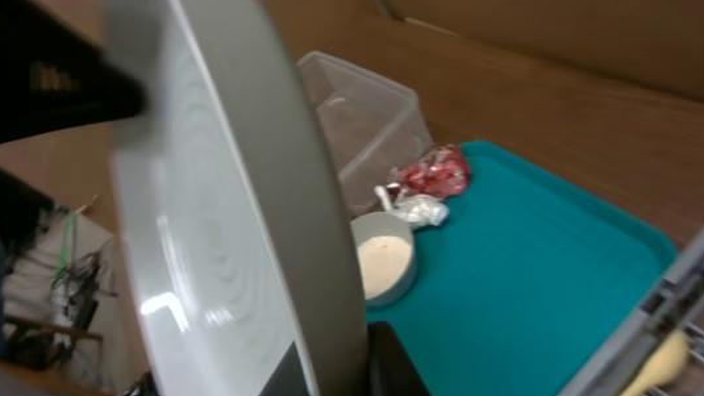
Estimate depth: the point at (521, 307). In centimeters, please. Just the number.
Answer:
44.9
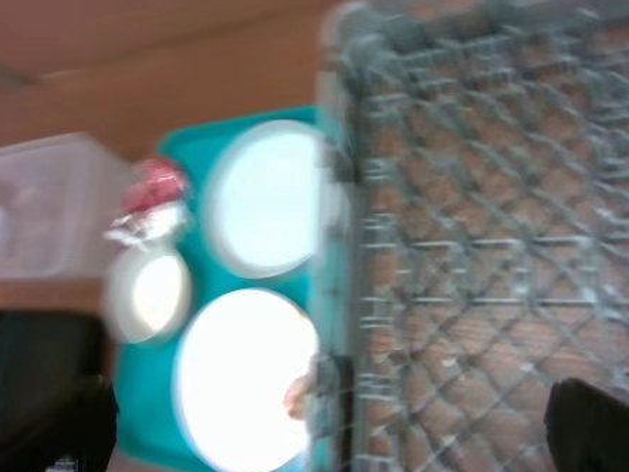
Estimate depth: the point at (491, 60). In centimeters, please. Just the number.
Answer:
44.2
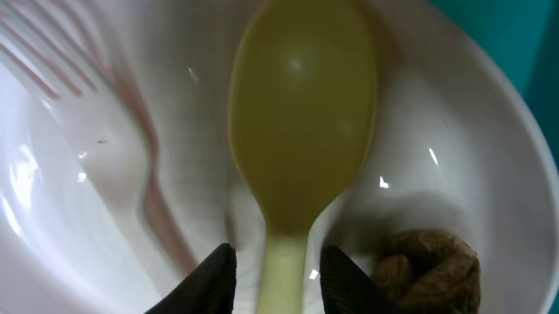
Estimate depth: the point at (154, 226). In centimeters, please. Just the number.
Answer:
10.4
